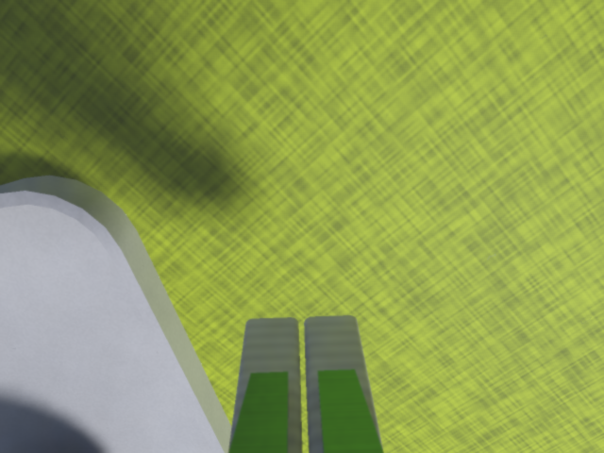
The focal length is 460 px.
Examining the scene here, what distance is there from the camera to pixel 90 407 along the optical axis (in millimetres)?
150

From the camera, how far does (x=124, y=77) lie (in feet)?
0.362

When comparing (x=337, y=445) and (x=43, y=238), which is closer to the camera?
(x=337, y=445)

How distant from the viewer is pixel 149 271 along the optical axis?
0.128 meters

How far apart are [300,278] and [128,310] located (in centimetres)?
5.1

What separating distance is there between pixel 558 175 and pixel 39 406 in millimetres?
170

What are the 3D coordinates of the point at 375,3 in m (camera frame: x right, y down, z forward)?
(0.016, -0.050, 0.103)

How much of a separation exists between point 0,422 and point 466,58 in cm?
17.8

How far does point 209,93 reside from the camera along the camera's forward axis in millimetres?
112

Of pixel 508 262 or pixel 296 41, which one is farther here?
pixel 508 262

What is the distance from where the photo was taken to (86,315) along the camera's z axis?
0.135 meters

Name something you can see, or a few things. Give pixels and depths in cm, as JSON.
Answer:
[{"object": "tray", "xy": [92, 334], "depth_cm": 13.8}]

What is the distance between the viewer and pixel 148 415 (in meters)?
0.152

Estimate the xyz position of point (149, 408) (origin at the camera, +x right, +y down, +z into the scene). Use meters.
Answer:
(-0.049, 0.059, 0.150)

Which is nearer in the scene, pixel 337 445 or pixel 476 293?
pixel 337 445

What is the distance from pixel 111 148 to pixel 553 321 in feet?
0.439

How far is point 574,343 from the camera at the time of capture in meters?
0.142

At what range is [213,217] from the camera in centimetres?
12.5
